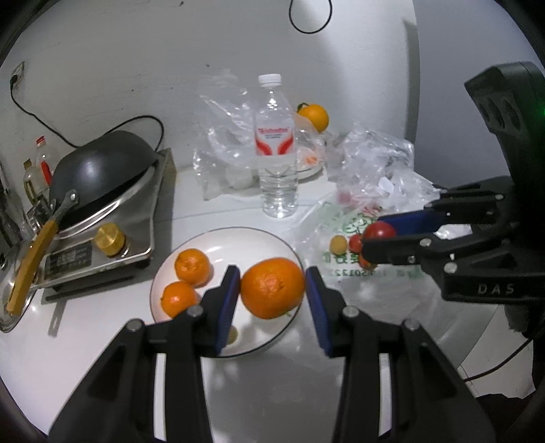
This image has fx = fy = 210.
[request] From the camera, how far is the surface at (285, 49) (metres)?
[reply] 0.475 m.
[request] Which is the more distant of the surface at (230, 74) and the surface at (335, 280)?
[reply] The surface at (230, 74).
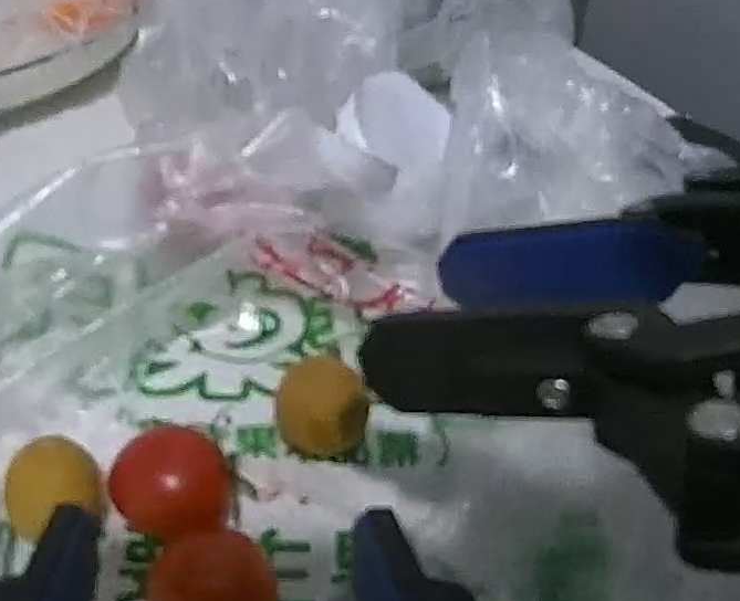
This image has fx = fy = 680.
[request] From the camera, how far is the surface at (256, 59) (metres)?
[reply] 0.195 m.
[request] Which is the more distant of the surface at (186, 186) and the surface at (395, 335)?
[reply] The surface at (186, 186).
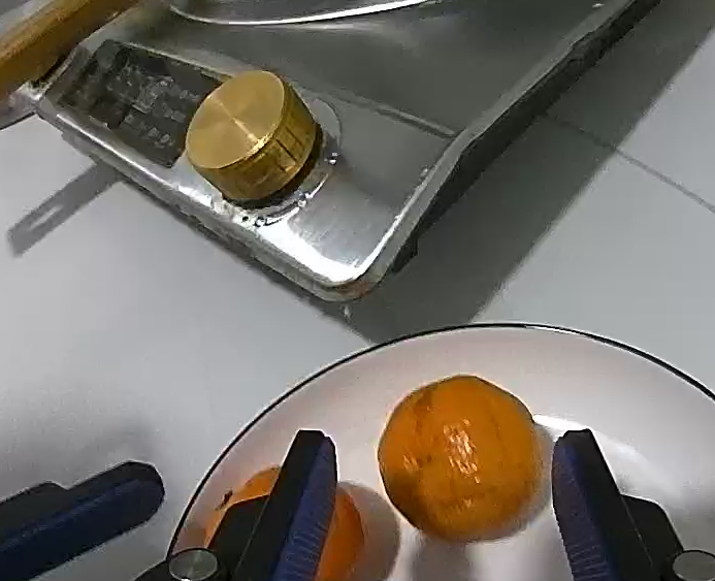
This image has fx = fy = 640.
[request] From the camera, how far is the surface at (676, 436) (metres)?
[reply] 0.161 m.
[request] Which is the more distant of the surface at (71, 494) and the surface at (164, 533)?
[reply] The surface at (164, 533).
